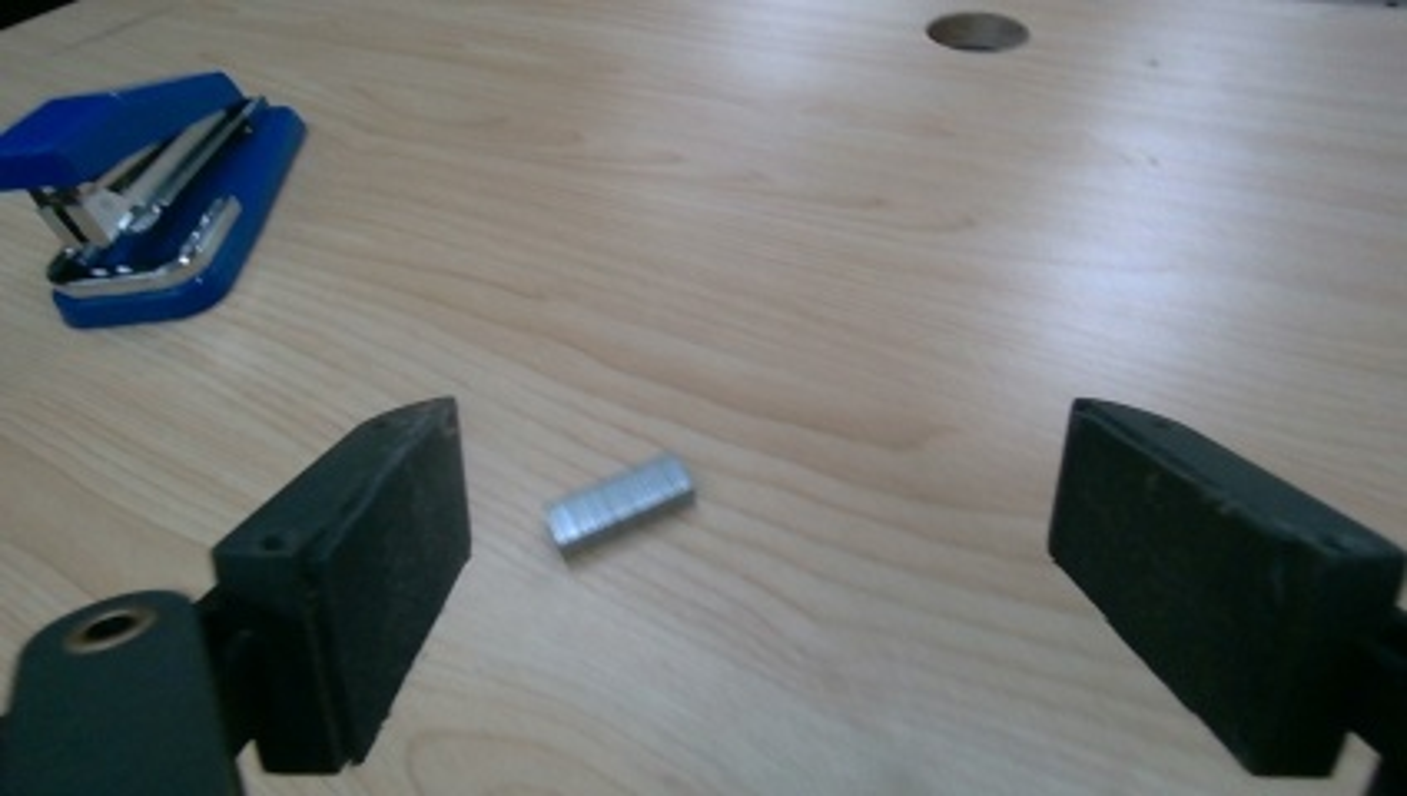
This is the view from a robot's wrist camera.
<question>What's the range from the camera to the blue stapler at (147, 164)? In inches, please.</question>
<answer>10.4 in</answer>
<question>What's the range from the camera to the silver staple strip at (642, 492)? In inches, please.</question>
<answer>7.1 in</answer>
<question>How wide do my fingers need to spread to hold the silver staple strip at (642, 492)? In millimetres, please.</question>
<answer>14 mm</answer>
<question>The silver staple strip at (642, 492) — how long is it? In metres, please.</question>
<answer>0.036 m</answer>
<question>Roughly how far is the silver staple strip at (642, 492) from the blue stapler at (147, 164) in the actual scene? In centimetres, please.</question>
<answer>23.4 cm</answer>
